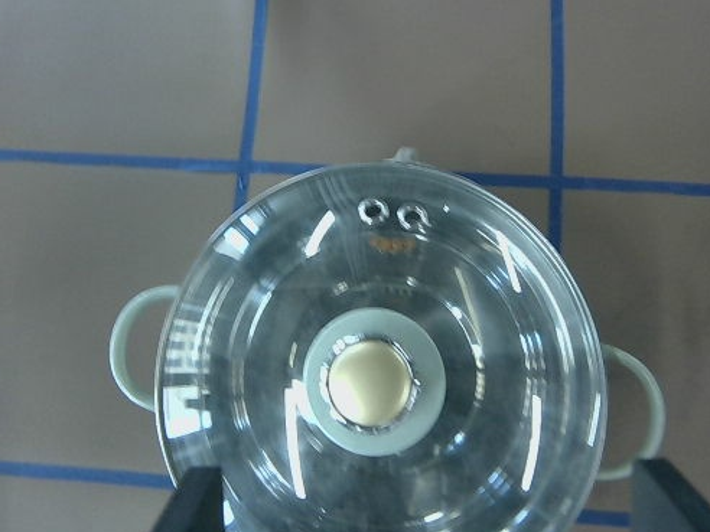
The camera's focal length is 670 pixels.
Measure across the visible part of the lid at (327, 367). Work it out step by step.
Physical size: about 24.8 cm
Endpoints: (159, 369), (602, 366)
Size in pixels = sqrt((602 - 159)^2 + (369 - 366)^2) = 443 px
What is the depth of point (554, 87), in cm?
52.8
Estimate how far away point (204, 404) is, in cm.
39.7
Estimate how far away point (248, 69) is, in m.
0.542
